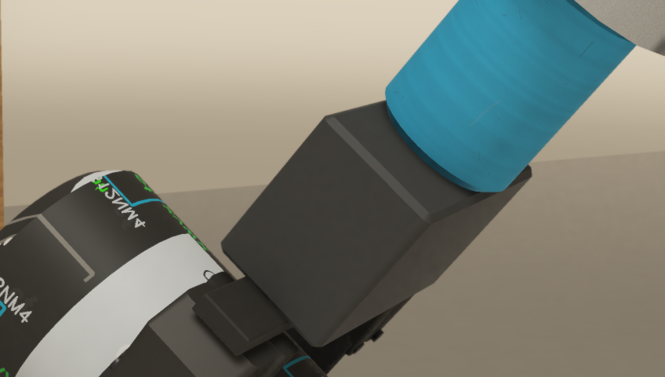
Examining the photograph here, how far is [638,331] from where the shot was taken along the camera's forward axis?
3.497 meters

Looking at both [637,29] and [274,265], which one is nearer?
[637,29]

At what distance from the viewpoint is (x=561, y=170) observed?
525.5 cm

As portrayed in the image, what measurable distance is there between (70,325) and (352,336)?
0.090 m

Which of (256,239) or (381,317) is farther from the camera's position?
(381,317)

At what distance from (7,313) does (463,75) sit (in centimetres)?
14.6

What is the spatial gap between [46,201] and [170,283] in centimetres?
4.2

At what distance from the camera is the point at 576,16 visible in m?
0.367

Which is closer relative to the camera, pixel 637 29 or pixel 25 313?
pixel 637 29

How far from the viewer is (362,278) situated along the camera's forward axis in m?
0.378

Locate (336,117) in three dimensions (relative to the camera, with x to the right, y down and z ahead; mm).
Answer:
(1, -17, 377)

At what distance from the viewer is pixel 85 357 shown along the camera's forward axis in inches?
16.67

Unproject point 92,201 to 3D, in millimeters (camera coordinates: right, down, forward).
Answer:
(-67, 4, 439)

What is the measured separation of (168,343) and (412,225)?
65 millimetres

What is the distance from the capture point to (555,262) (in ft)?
13.333

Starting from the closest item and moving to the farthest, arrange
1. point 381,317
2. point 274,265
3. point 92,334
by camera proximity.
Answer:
point 274,265
point 92,334
point 381,317

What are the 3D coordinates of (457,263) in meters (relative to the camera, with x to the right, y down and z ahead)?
(0.323, 0.193, 4.027)

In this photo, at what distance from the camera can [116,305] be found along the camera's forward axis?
1.397 feet

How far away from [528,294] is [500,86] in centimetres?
342.0

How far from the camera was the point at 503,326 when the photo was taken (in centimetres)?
350.2

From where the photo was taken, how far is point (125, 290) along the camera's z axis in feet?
1.403

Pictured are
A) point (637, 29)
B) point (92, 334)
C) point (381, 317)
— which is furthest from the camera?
point (381, 317)
